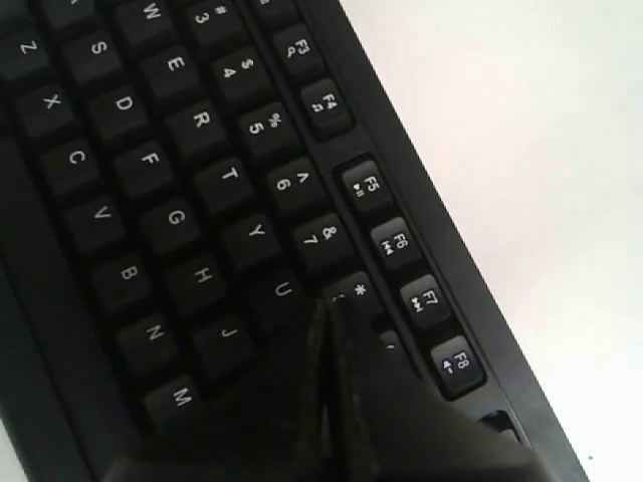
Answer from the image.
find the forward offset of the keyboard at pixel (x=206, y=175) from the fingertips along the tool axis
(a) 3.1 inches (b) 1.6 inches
(b) 1.6 inches
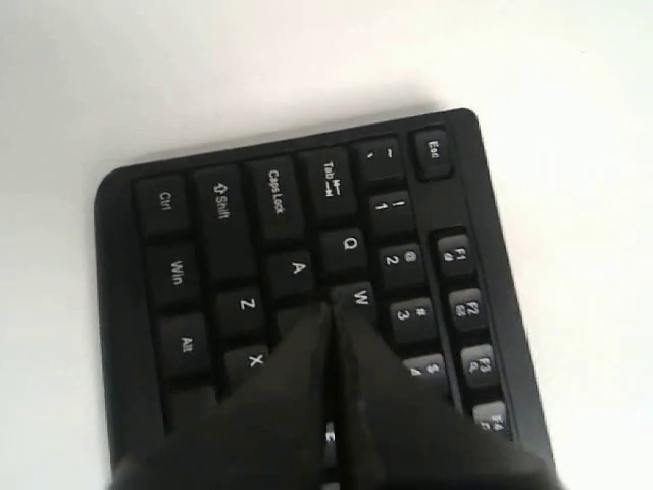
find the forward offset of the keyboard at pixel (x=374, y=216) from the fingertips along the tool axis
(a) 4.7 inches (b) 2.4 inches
(b) 2.4 inches
